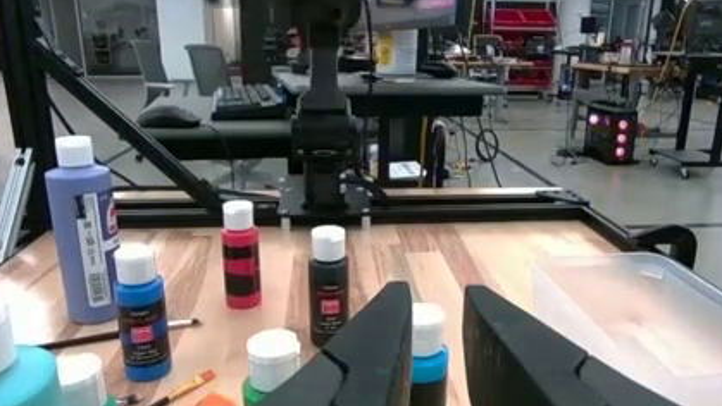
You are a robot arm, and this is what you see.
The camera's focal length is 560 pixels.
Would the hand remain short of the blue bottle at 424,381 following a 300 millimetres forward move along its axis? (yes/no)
No.

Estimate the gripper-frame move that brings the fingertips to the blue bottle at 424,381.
12 millimetres right, 148 millimetres down and 170 millimetres forward.

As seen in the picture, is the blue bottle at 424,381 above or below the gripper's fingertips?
Below.

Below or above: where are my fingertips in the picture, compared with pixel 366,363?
Above.

